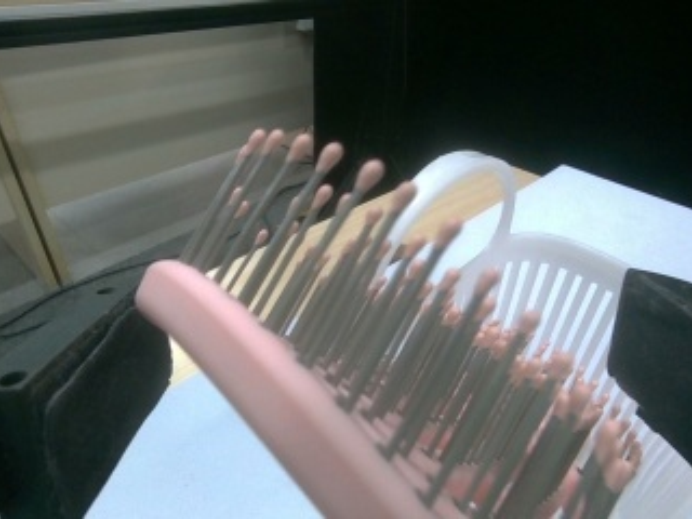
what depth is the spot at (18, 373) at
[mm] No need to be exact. ~59 millimeters.
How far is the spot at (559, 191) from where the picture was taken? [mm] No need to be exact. ~452 millimeters.
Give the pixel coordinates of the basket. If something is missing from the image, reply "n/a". (554, 282)
